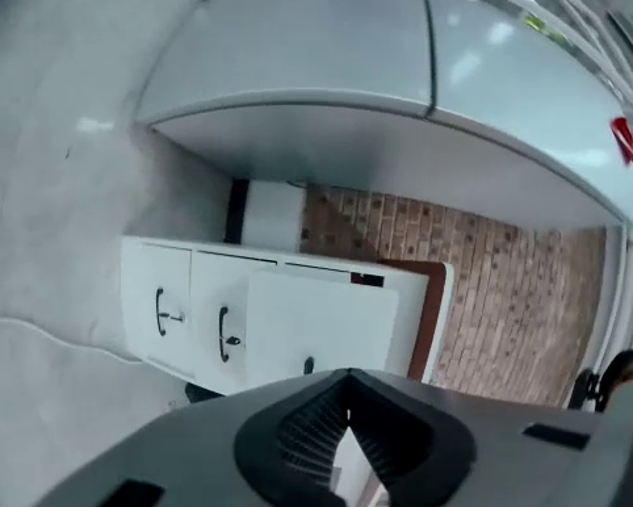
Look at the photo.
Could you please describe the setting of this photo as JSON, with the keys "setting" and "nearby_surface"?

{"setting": "indoors, beside white furniture", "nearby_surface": "brown brick- or plank-patterned surface"}

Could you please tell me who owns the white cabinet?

Sorry, the photo can't show that.

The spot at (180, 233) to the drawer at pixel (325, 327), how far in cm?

64.6 centimetres

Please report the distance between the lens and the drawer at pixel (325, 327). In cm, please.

21.3 centimetres

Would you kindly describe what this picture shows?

A wide-angle view from a gripper shows a white cabinet with dark handles, with smooth white surfaces above it and a brown patterned area beside it.

